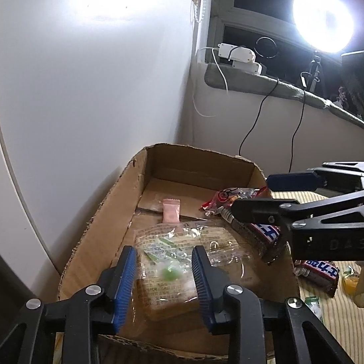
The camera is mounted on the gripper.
[INFO] the green candy seen at (170, 273) z-depth: 15.1 cm
[INFO] the spot at (185, 85) distance to camera: 57.7 cm
[INFO] farther one between the spot at (30, 66) and the spot at (195, 346): The spot at (195, 346)
[INFO] direct distance the spot at (30, 66)–the green candy seen at (170, 273): 18.4 cm
[INFO] greater camera distance (the spot at (277, 148), the spot at (222, 183)): The spot at (277, 148)
[INFO] the spot at (101, 259) distance to camera: 16.5 cm
[INFO] depth of the spot at (250, 210): 14.7 cm
[INFO] the spot at (101, 259) / the spot at (222, 183) distance: 21.3 cm
